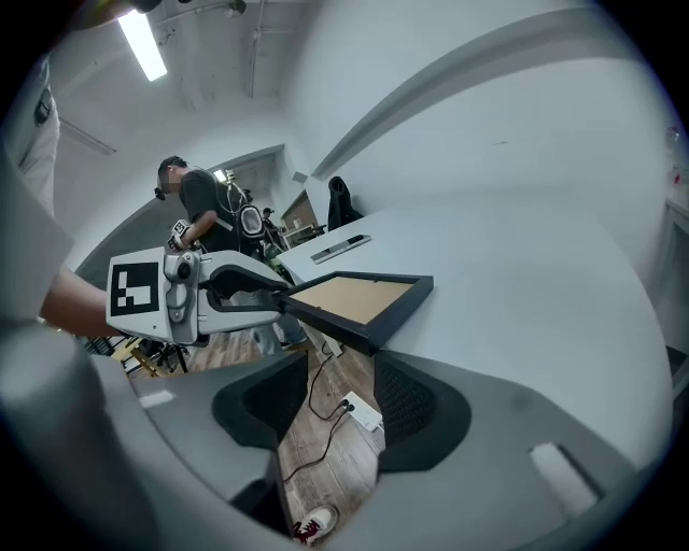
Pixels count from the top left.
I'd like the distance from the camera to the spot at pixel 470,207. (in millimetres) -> 421 mm
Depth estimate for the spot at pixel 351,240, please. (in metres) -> 0.457 m
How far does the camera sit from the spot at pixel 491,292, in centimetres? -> 12.7 cm
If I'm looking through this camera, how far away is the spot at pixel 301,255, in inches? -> 22.0 in
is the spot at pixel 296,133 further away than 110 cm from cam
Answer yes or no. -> Yes
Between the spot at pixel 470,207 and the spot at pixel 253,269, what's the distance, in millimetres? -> 602 mm
